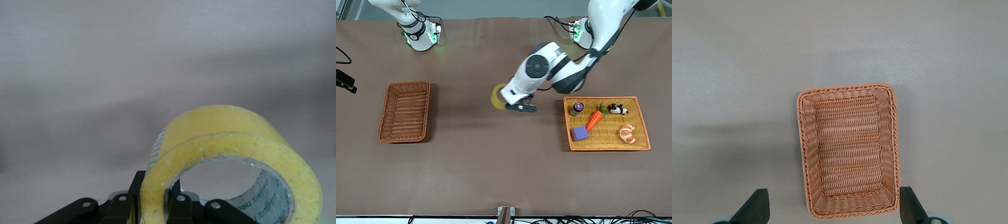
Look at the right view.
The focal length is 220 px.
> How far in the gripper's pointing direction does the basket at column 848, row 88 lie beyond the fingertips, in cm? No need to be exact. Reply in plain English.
To be level with the basket at column 848, row 88, the gripper must still advance 39 centimeters.
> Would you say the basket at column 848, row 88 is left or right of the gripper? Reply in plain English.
The basket at column 848, row 88 is positioned to the gripper's right.
